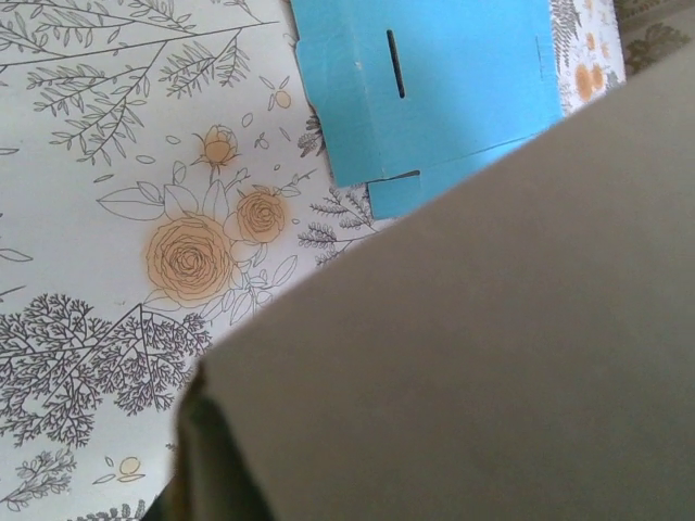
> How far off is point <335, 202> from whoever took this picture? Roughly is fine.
It's about 25 cm away.
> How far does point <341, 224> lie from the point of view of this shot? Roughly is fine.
Its depth is about 25 cm.
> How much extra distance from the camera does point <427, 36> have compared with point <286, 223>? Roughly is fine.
4 cm more distance.
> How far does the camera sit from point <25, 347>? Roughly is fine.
16 cm or so.
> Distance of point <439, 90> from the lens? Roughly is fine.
28 cm or so.
